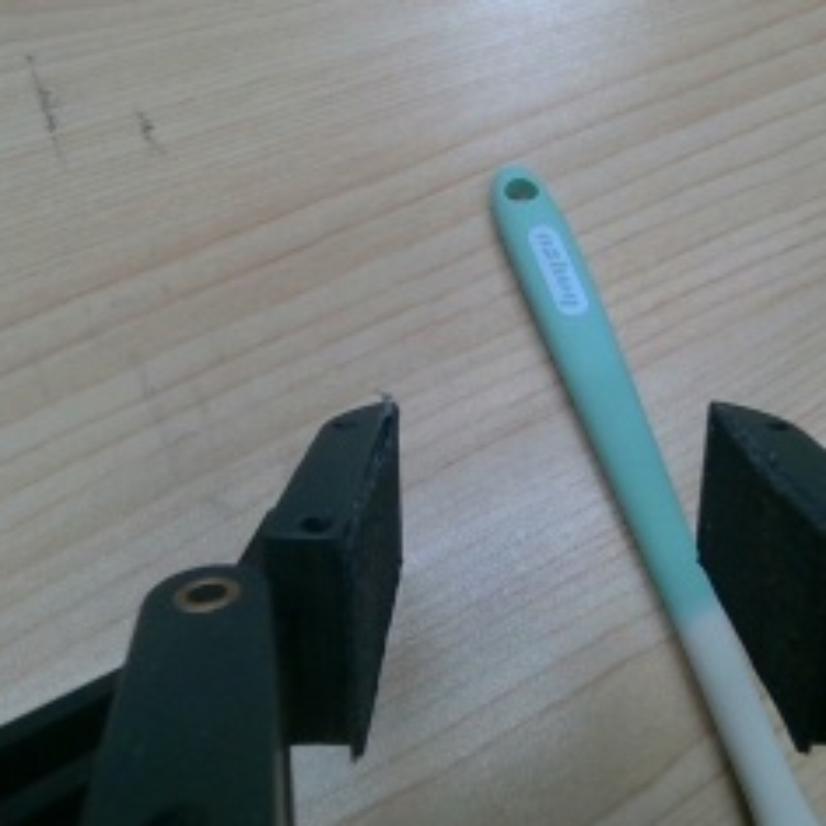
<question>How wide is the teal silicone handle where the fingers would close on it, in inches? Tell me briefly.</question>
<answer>The teal silicone handle: about 0.5 inches.</answer>
